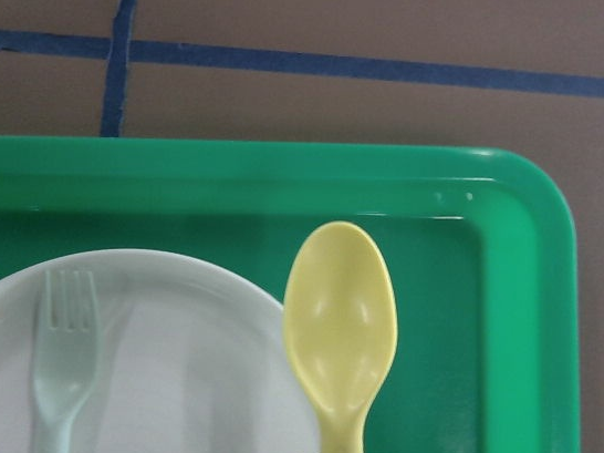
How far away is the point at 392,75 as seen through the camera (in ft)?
0.784

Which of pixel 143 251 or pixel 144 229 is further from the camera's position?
pixel 144 229

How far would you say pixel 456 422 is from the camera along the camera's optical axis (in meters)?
0.226

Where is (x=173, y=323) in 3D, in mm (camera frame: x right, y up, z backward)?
(-54, -41, -215)

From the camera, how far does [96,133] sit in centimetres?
22.7

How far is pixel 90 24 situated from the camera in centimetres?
23.0

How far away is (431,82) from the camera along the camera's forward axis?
0.240m

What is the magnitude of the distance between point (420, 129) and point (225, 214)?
98 millimetres

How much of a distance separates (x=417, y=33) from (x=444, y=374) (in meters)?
0.157

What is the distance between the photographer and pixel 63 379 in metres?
0.205

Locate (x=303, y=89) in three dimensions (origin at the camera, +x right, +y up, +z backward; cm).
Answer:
(0.1, 6.3, -23.5)

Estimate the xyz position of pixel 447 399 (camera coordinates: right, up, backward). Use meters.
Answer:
(0.064, -0.076, -0.227)

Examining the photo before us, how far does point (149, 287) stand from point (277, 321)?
2.17 inches

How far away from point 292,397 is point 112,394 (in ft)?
0.242

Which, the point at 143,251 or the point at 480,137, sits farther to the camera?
the point at 480,137

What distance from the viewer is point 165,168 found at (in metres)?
0.195

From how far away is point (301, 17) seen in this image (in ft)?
0.779

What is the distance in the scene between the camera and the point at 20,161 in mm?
191

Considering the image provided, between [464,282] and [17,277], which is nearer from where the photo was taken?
[17,277]

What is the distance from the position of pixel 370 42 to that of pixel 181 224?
121 mm

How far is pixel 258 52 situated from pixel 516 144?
0.128 metres
